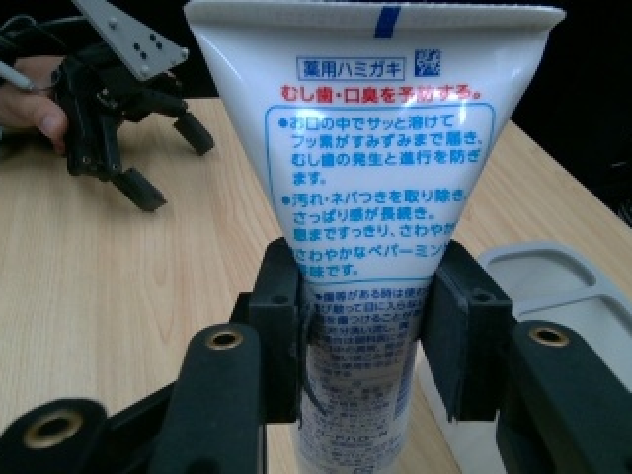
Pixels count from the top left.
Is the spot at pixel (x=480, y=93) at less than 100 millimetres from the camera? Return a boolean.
True
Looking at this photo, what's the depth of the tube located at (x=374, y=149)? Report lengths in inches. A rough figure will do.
3 inches
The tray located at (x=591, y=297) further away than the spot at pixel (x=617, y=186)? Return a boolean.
False
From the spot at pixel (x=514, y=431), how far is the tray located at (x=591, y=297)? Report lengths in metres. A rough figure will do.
0.19 metres
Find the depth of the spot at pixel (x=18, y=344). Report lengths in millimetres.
274 millimetres
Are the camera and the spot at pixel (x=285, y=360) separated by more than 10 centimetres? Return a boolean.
False
